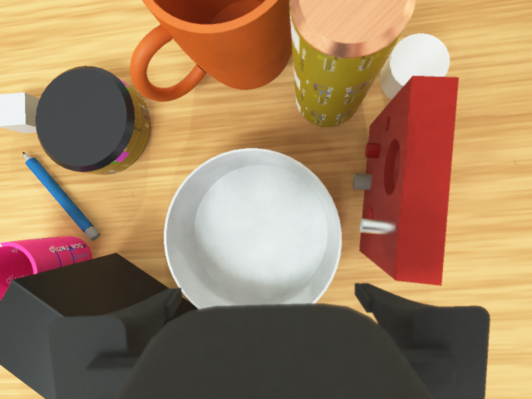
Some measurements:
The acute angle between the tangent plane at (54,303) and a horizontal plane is 89°.
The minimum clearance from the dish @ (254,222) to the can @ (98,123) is 6 cm.
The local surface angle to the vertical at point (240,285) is 90°.
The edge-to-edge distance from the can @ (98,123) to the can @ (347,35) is 13 cm.
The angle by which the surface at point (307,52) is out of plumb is 0°.
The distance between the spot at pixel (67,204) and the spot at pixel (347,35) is 26 cm.
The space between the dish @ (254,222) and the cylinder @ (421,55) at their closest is 9 cm.
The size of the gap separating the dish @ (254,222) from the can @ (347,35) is 4 cm.
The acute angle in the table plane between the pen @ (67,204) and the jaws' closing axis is 49°.
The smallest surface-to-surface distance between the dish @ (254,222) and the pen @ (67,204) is 8 cm.
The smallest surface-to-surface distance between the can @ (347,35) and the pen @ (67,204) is 20 cm.
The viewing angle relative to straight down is 6°.
